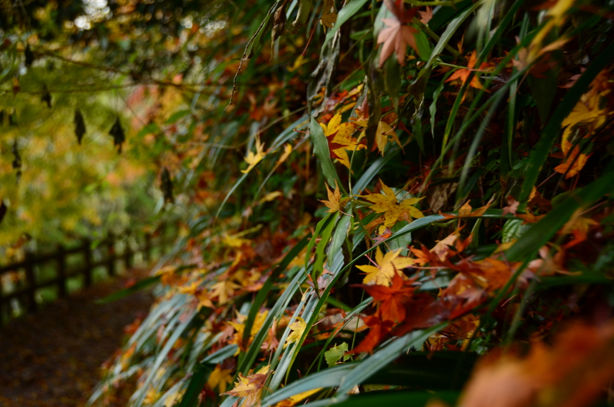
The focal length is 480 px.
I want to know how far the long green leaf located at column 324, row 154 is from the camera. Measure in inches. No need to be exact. Around 19 in.
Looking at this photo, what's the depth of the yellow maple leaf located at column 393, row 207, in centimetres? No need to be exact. That's 46 cm.
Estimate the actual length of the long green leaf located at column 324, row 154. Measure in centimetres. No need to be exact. Approximately 8 cm.
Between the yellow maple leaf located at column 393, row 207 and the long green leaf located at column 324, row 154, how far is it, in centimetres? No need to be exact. The distance is about 9 cm.
